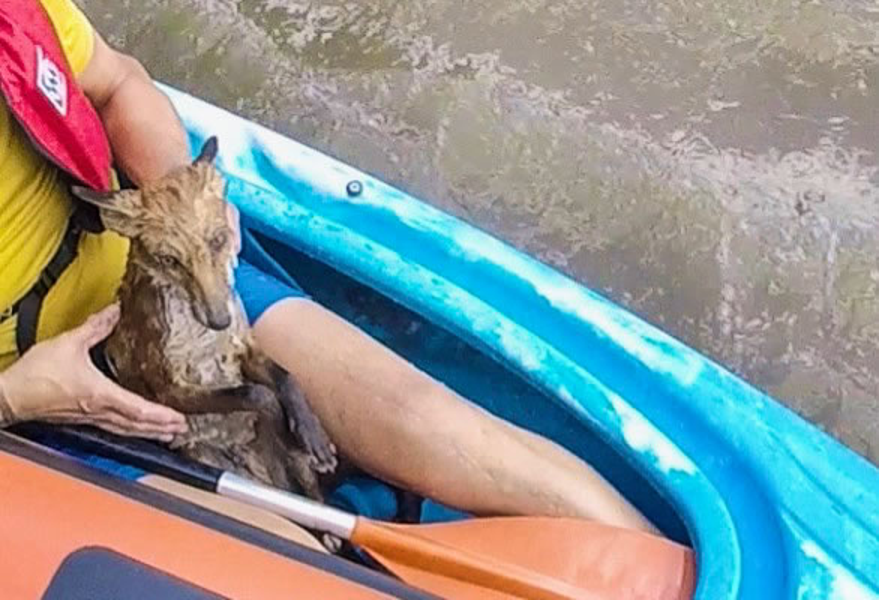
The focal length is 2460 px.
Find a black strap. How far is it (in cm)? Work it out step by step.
Pixel: (44, 287)
Endpoints: (18, 354), (78, 219)
Size in the image = sqrt((78 - 18)^2 + (354 - 219)^2) = 148 px
Real size ≈ 16.0 cm
Distance from the camera = focal length * real size / size in the image = 2460 * 16.0 / 148 = 265.9 cm
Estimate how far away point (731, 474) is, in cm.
268.1
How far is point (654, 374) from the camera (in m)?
2.77
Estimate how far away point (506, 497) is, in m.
2.69
